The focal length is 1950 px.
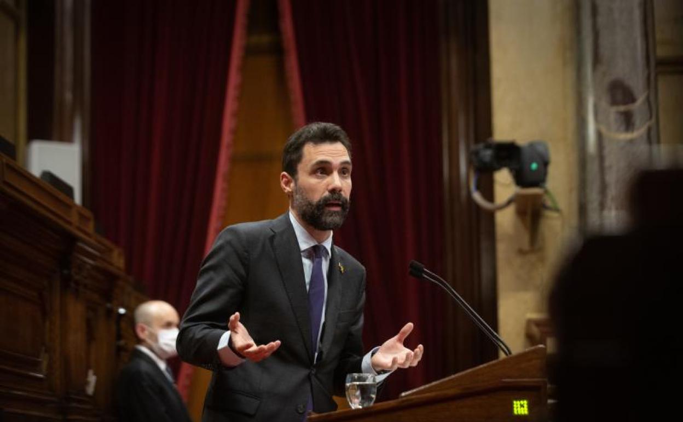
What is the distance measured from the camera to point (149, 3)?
14.2m

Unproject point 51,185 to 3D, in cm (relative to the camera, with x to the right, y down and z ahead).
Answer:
(-139, -12, 936)

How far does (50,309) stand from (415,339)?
431 centimetres

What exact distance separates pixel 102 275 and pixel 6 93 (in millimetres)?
3020

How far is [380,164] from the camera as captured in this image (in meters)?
13.5

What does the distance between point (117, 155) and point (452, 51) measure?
253 cm

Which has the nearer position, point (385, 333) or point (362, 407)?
point (362, 407)

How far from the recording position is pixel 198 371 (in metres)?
13.5

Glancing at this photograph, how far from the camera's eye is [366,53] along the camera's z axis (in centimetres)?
1372

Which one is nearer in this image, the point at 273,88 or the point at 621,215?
the point at 621,215

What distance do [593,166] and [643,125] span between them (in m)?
0.45

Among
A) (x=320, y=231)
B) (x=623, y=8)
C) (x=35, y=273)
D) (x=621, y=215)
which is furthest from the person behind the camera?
(x=623, y=8)

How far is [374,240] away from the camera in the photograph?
13.3m

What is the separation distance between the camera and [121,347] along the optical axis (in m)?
11.7

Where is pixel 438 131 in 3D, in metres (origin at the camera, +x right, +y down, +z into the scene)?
(0.67, -0.54, 13.42)

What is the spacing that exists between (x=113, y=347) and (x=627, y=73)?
3459 mm

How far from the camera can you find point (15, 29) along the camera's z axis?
13.8m

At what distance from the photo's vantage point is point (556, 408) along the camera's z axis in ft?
6.72

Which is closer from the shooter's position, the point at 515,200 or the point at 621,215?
the point at 621,215

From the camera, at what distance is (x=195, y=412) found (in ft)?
44.0

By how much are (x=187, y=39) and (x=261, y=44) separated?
679 mm

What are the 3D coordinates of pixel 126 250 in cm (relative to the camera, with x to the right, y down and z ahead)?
(-151, 27, 1369)

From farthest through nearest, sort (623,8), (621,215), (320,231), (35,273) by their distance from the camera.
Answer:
(623,8) > (35,273) > (320,231) > (621,215)
